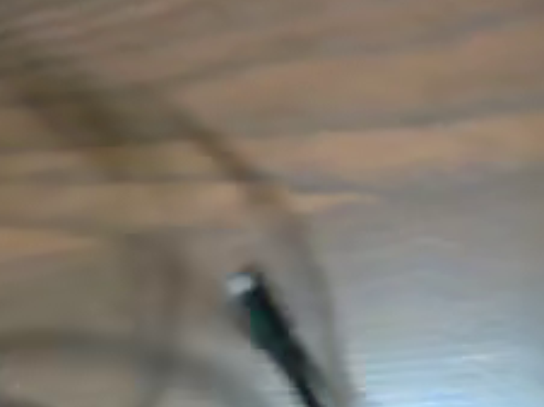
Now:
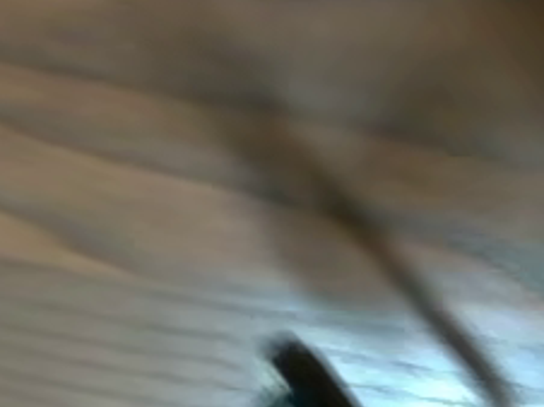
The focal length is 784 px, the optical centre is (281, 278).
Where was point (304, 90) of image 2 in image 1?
[186, 129]
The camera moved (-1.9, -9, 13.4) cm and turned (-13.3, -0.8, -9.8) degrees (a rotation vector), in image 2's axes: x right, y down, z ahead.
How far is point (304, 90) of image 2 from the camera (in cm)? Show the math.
Match in image 1: (186, 129)
Lens distortion: small
With the camera's turn undone = (186, 129) rotated by (13.3, 0.8, 9.8) degrees = (235, -85)
Parallax in y = -85 − 90 = -175 px
Pixels from centre = -85 − 278 = -363 px
Depth = (focal length × move down − pixels from centre × move ahead) ÷ parallax = (784 × (-9) − (-363) × 13.4) ÷ (-175) = (-7056 − (-4864.2)) ÷ (-175) = -2191.8 ÷ (-175) = 12.5 cm
